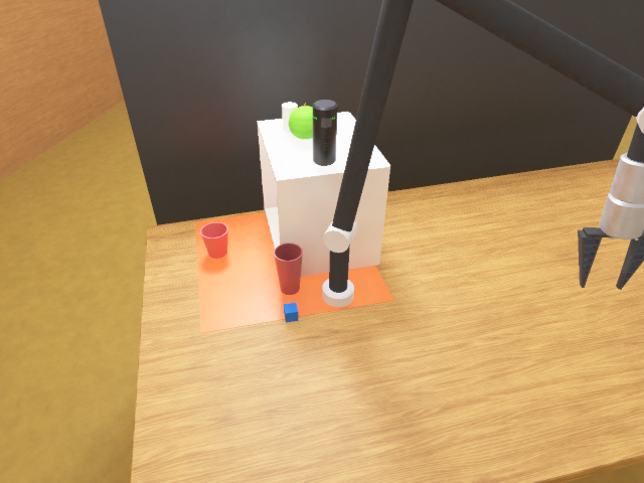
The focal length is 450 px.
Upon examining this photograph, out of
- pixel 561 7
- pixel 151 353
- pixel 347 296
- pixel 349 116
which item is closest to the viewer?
pixel 151 353

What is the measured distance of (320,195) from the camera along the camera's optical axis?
1.01 metres

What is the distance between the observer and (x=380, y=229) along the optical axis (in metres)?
1.11

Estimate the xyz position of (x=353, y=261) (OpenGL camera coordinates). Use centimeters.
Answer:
(7.9, -5.0, -115.5)

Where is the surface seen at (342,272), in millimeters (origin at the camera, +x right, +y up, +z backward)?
(45, -68, -1013)

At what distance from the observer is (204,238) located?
1.15m

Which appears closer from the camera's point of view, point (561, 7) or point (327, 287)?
point (327, 287)

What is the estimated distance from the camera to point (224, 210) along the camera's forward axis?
1631mm

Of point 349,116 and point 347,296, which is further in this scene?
point 349,116

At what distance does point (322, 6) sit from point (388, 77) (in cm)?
71.8

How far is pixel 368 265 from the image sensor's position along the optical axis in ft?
3.86

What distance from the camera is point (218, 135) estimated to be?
4.779 ft

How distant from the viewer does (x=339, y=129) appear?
116.9 cm

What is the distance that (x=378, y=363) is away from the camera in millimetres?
939

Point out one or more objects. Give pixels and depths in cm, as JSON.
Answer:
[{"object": "can", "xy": [324, 132], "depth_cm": 96.1}, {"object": "block", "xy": [291, 312], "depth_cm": 100.7}, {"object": "cup", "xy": [215, 245], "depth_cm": 116.0}]

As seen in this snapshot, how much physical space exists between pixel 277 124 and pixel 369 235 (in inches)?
15.18

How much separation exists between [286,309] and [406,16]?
2.041 feet

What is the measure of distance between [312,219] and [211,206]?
2.220ft
